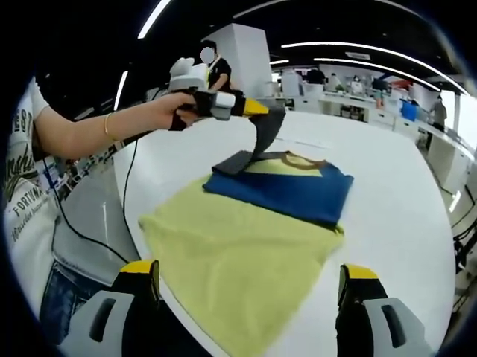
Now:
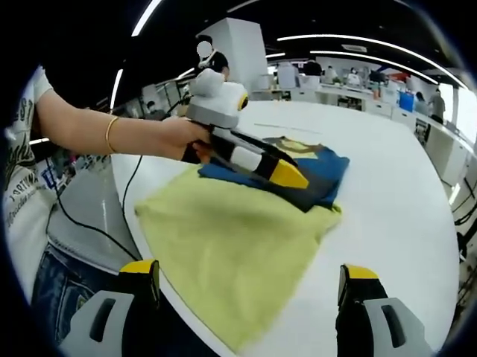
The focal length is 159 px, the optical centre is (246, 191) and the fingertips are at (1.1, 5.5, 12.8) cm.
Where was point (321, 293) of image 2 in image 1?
[324, 313]
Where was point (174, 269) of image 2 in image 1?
[181, 287]
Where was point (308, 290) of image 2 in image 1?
[311, 310]
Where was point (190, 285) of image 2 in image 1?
[197, 304]
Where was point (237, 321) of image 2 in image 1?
[243, 336]
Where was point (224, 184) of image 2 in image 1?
[230, 201]
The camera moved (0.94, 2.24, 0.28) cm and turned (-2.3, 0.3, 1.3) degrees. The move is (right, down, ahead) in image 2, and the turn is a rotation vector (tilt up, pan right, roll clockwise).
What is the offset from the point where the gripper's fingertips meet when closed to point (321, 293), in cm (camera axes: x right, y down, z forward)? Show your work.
In image 1: (324, 313)
Lens distortion: too large to triangulate
Depth ≈ 13.6 cm
Right of the camera ≈ 8.4 cm
Down from the camera ≈ 11.5 cm
From the fingertips = (right, down, depth) - fingertips = (8.4, 11.5, 13.6) - (1.1, 5.5, 12.8) = (7.3, 6.0, 0.8) cm
Is that point where the fingertips would close? no
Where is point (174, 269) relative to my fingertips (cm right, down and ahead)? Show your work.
In image 1: (181, 287)
Lens distortion: too large to triangulate
Depth ≈ 18.7 cm
Right of the camera ≈ -10.3 cm
Down from the camera ≈ 11.1 cm
From the fingertips = (right, down, depth) - fingertips = (-10.3, 11.1, 18.7) - (1.1, 5.5, 12.8) = (-11.4, 5.6, 5.9) cm
Is that point where the fingertips would close? no
